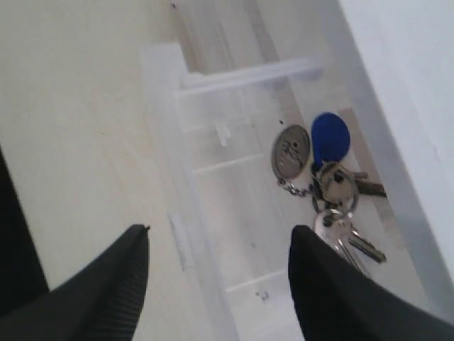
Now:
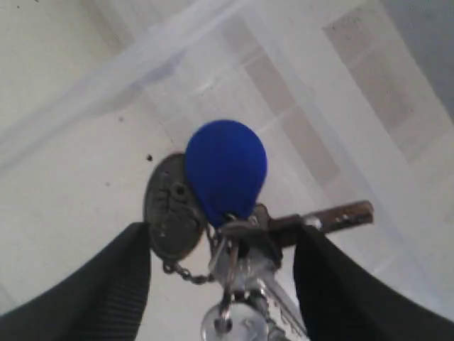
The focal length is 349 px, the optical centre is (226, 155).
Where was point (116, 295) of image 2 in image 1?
on the gripper
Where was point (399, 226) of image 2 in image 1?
hidden
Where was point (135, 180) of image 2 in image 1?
[191, 190]
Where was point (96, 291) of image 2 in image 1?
on the gripper
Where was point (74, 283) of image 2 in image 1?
on the gripper
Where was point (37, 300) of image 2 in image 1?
on the gripper
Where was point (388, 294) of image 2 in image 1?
on the gripper
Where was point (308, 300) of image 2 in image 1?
on the gripper
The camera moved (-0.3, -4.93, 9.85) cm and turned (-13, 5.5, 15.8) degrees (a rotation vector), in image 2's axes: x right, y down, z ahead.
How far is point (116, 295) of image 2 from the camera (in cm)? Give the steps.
In image 1: it moves with the camera, so can't triangulate
Depth ≈ 8.6 cm
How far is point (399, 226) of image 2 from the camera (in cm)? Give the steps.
In image 1: hidden, so can't triangulate
Depth ≈ 32.6 cm
